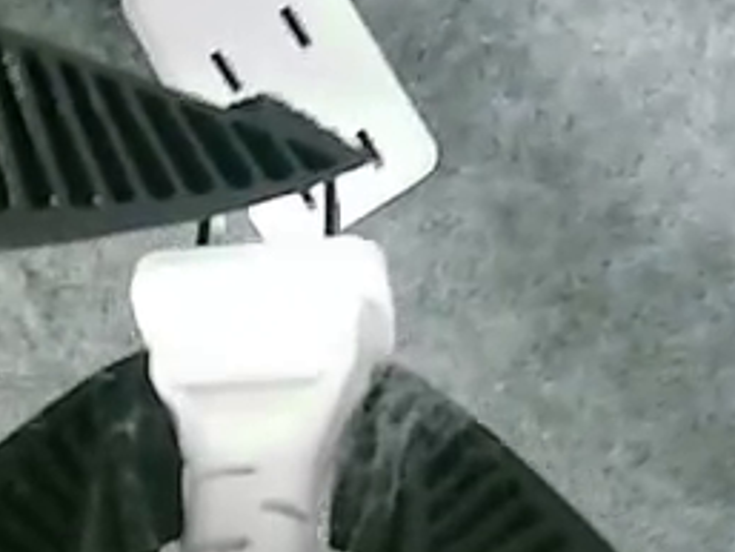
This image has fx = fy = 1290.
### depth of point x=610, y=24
216 mm

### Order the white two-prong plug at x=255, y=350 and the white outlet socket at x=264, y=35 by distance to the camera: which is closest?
the white two-prong plug

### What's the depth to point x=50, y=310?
217 mm

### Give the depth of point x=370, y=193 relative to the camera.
200 mm

